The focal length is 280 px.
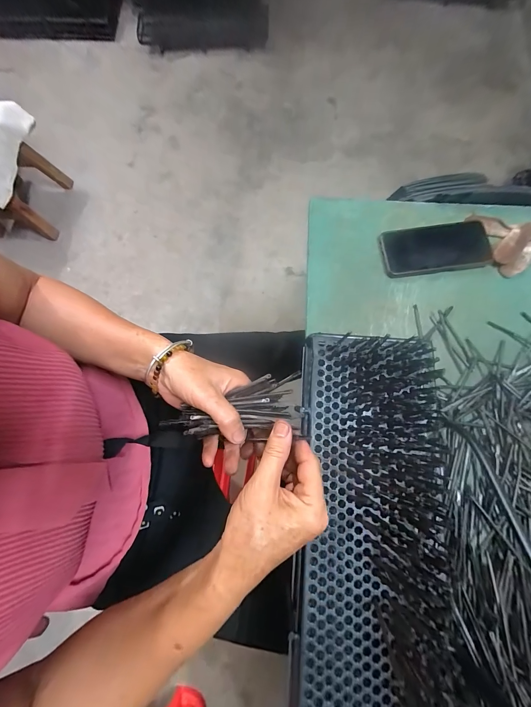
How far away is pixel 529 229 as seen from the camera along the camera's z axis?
43.6 cm

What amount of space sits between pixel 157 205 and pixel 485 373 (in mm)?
1353

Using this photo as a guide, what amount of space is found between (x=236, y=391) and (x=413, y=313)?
309mm

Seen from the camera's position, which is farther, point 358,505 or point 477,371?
point 477,371

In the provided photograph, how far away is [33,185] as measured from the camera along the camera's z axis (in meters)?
1.285

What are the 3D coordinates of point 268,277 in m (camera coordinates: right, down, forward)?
(0.011, -0.303, 1.092)

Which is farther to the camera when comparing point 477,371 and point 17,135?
point 17,135

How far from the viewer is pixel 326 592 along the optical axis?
0.266 m

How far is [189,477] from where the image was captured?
1.395 ft

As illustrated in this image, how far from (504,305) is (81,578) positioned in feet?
2.170

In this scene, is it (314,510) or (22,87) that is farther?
(22,87)

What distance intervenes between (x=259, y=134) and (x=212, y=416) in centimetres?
155.3

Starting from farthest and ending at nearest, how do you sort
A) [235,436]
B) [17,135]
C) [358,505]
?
[17,135] > [358,505] > [235,436]

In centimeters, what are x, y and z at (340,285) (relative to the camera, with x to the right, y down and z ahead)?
(11.4, -10.3, 41.6)

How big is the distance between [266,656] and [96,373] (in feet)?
3.172

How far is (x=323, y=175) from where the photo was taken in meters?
1.288

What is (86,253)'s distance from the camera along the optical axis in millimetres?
1176

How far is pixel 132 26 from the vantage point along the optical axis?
1.388 meters

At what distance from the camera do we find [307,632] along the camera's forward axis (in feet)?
0.851

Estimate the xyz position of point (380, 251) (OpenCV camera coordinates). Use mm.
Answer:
(182, -162, 436)

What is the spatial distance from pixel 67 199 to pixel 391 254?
58.22 inches

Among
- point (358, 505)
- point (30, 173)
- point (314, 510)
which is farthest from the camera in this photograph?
point (30, 173)

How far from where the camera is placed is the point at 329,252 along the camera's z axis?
430 millimetres
